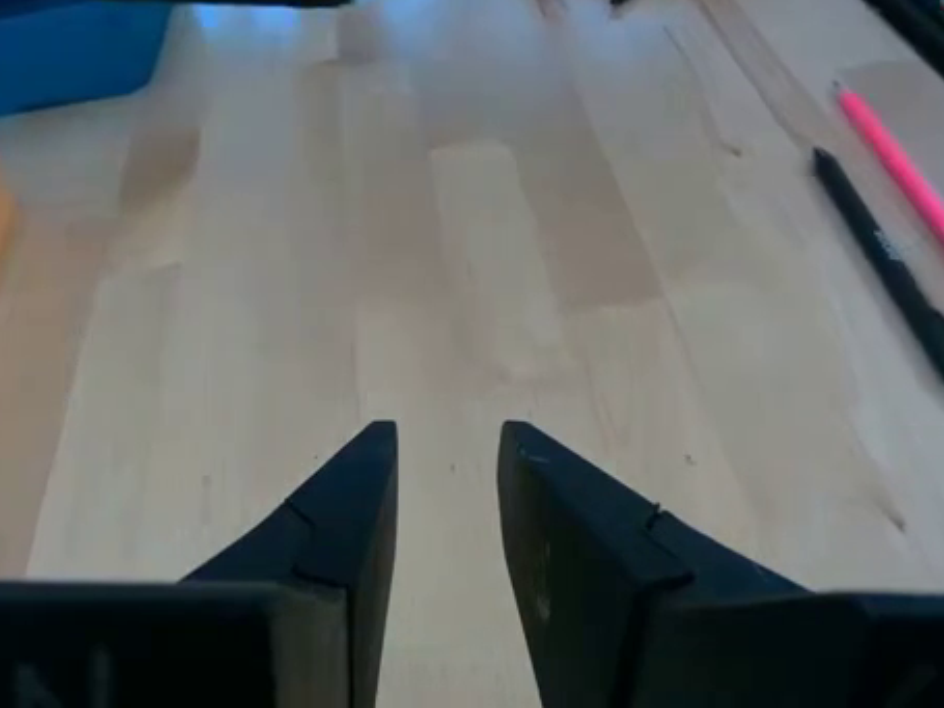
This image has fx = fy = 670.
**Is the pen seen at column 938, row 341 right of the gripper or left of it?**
right

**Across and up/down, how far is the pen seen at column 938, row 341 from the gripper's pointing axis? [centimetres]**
right by 20.7 centimeters and down by 3.5 centimeters

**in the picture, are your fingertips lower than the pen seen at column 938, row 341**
yes

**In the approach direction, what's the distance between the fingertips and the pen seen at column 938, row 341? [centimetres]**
15.3 centimeters

